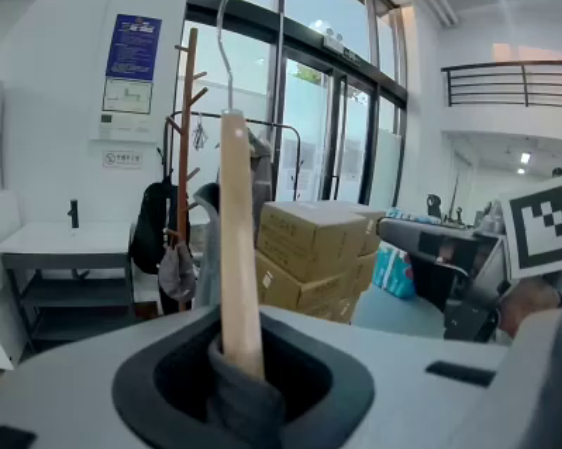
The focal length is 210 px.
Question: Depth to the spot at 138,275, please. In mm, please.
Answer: Roughly 1276 mm

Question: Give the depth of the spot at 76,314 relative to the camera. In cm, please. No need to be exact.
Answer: Roughly 93 cm

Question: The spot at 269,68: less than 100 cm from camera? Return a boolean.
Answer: False

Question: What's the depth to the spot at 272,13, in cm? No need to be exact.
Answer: Roughly 185 cm

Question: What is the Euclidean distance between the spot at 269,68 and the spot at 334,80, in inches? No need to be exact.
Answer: Roughly 40 in

